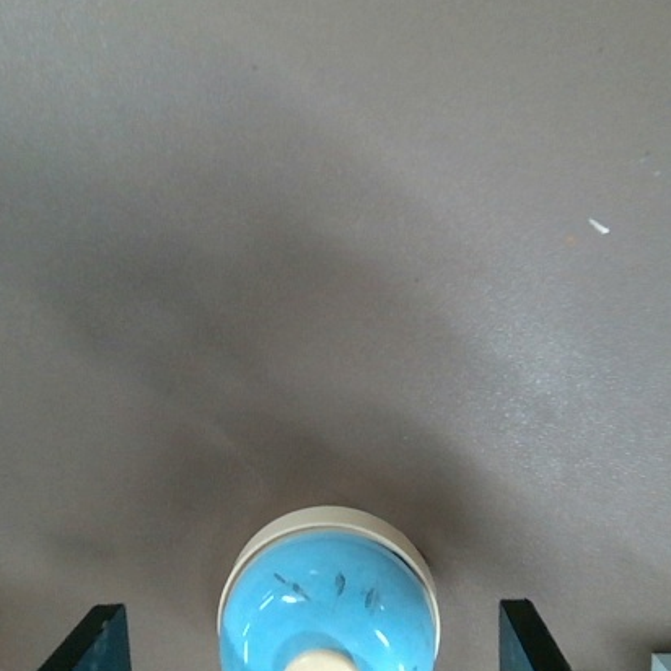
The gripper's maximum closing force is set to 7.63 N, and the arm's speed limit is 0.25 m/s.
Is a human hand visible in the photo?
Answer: No, there is no human hand visible in the photo.
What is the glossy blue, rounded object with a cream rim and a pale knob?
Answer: It appears to be a domed lid or bell.
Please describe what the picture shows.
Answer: The picture shows a glossy blue domed object with a cream rim and a pale knob on a plain grey-brown surface, with dark gripper fingers at the lower edge.
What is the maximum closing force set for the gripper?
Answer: 7.63 N
